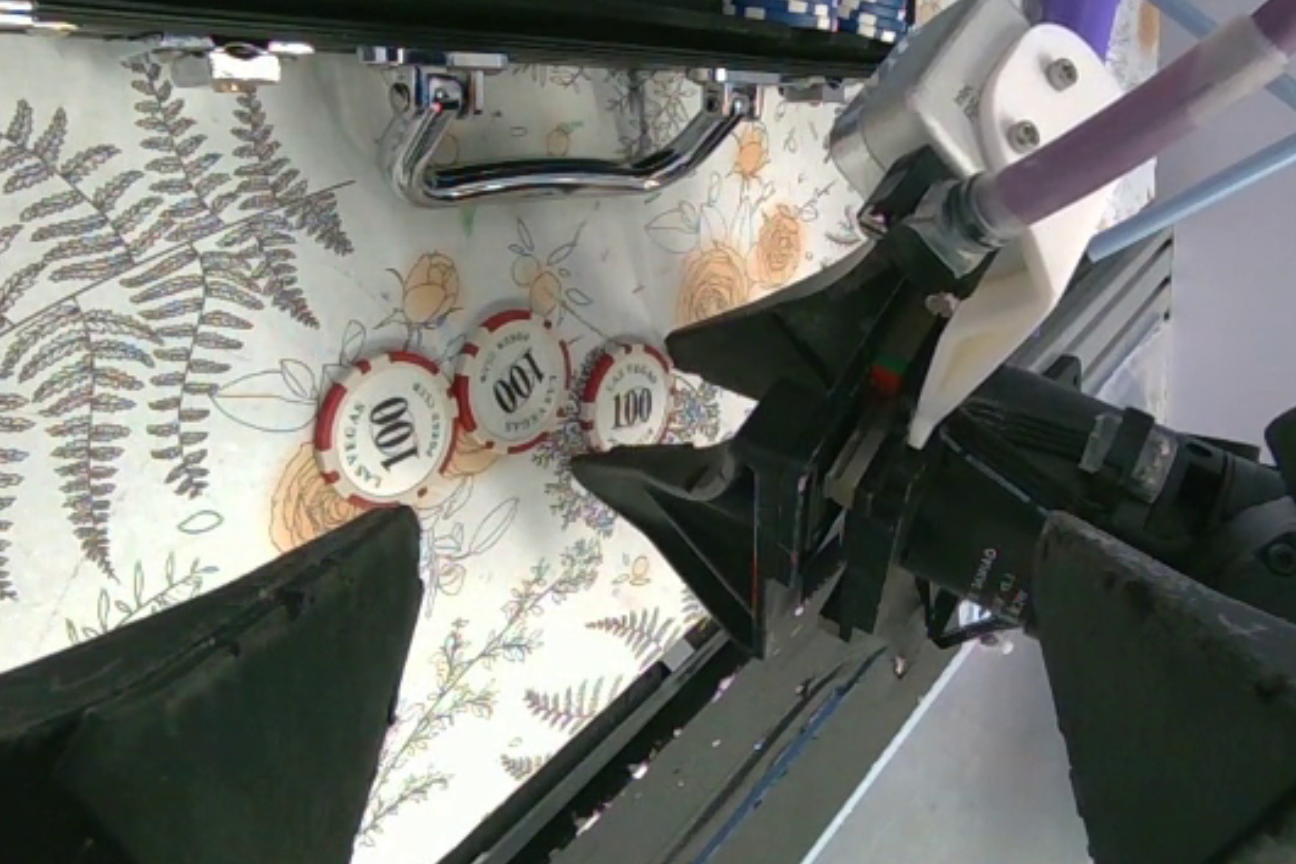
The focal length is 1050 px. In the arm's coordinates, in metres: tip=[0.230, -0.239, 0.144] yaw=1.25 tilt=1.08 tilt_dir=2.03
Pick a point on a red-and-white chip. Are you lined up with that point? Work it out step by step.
Red-and-white chip: at (386, 416)
Spot straight below the gripper: (229, 405)
Offset right in the picture: about 0.038 m
Offset up in the picture: about -0.009 m
Picture right, in the arm's axes = (cos(yaw), sin(yaw)) = (cos(1.25), sin(1.25)) = (0.315, 0.949)
Picture up, in the arm's axes = (-sin(yaw), cos(yaw)) = (-0.949, 0.315)
Move = offset right * picture right + offset up * picture up = 0.038 * (0.315, 0.949) + (-0.009) * (-0.949, 0.315) = (0.021, 0.033) m
New position = tip + move = (0.230, -0.239) + (0.021, 0.033) = (0.251, -0.206) m
Distance to move = sqrt(0.021^2 + 0.033^2) = 0.039 m
Lined up (within 0.02 m)? 0.039 >= 0.02, so no
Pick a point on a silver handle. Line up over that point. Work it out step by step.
Silver handle: at (442, 93)
Spot straight below the gripper: (229, 405)
Offset right in the picture: about 0.034 m
Offset up in the picture: about 0.066 m
Picture right, in the arm's axes = (cos(yaw), sin(yaw)) = (cos(1.25), sin(1.25)) = (0.315, 0.949)
Picture up, in the arm's axes = (-sin(yaw), cos(yaw)) = (-0.949, 0.315)
Move = offset right * picture right + offset up * picture up = 0.034 * (0.315, 0.949) + 0.066 * (-0.949, 0.315) = (-0.052, 0.053) m
New position = tip + move = (0.230, -0.239) + (-0.052, 0.053) = (0.178, -0.186) m
Distance to move = sqrt((-0.052)^2 + 0.053^2) = 0.074 m
Lined up before the move (within 0.02 m)? 0.074 >= 0.02, so no
